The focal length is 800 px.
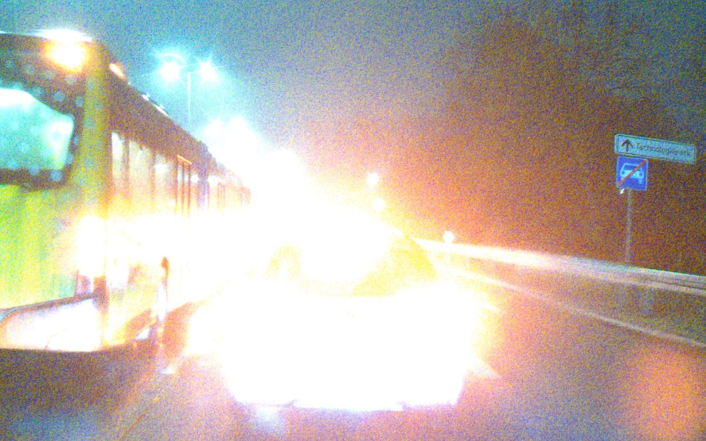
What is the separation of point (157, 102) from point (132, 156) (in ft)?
10.6

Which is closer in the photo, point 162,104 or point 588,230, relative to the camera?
point 162,104

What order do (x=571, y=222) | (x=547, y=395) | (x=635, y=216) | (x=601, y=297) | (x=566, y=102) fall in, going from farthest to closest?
1. (x=635, y=216)
2. (x=571, y=222)
3. (x=566, y=102)
4. (x=601, y=297)
5. (x=547, y=395)

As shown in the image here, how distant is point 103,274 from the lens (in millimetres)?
6886

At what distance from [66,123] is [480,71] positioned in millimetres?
24976

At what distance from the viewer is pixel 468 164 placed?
136 ft

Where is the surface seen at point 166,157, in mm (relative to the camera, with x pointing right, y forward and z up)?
(-2266, 9732, 728)

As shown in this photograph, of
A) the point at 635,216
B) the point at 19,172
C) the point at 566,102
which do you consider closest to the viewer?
the point at 19,172

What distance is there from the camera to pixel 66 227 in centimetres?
682

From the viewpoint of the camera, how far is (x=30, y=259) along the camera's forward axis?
677 centimetres

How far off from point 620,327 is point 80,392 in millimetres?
8592

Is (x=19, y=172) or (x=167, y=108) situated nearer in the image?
(x=19, y=172)

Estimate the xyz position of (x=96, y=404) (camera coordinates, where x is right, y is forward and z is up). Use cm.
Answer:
(-219, 680, -149)

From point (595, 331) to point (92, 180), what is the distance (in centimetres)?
806

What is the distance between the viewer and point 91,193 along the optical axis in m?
6.85

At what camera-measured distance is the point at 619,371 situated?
28.8ft

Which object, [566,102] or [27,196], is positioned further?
[566,102]

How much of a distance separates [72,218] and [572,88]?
24.7 metres

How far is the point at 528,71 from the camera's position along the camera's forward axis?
28.0 m

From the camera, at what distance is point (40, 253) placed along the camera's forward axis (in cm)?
679

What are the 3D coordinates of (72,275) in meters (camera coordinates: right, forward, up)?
(-2.40, 6.82, -0.44)

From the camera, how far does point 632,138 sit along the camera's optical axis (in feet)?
52.6

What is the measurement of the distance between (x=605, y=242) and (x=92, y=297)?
85.0 feet
